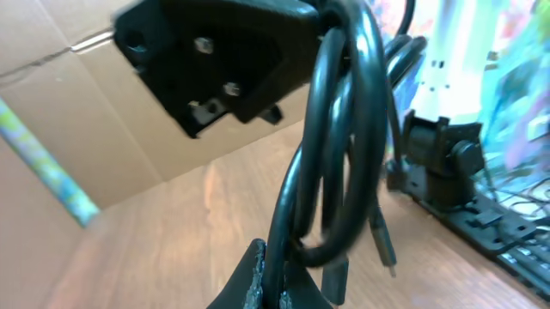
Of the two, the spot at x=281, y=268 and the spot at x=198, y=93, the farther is the spot at x=198, y=93.
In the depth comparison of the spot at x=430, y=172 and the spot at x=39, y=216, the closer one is the spot at x=430, y=172.
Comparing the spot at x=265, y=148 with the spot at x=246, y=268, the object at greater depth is the spot at x=265, y=148.
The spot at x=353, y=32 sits 6.1 cm from the camera.
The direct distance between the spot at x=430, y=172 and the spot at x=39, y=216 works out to 85.8 cm.
